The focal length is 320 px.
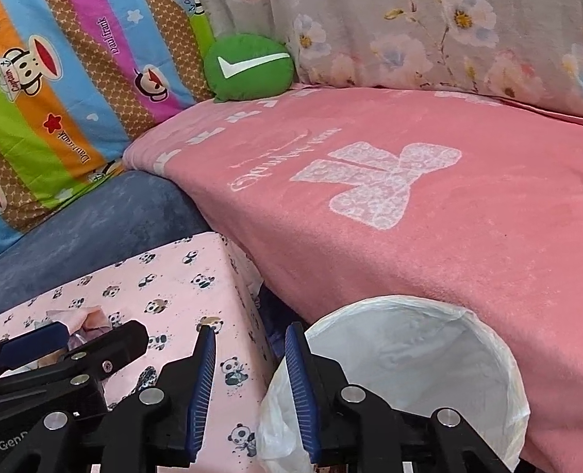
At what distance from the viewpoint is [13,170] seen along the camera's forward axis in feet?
2.346

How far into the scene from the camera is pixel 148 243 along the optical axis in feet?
2.550

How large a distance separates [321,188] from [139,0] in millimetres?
1026

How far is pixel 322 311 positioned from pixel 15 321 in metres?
0.611

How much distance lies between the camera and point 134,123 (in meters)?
1.005

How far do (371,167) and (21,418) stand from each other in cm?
53.1

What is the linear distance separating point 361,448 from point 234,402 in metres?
0.260

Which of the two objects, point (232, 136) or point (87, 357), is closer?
point (87, 357)

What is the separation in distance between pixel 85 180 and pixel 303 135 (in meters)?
0.787

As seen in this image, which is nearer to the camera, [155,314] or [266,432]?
[266,432]

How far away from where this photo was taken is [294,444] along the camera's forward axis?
0.224 m

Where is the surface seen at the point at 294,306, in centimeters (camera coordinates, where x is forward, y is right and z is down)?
(57.3, 0.7, 12.7)

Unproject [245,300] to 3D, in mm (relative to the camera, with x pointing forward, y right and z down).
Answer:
(448, -66, 92)

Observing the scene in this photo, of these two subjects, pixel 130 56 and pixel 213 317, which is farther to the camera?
pixel 130 56

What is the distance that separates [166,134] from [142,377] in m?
0.883

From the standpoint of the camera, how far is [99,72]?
82.5cm

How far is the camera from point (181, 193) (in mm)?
819

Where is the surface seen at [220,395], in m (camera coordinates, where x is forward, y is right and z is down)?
(0.290, -0.068, 0.161)

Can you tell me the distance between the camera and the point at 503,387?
228 mm

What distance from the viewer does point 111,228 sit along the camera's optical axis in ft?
2.371

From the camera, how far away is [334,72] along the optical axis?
104.2 centimetres

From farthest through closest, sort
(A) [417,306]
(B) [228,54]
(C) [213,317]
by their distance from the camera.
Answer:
(B) [228,54]
(C) [213,317]
(A) [417,306]

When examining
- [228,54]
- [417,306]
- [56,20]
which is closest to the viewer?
[417,306]
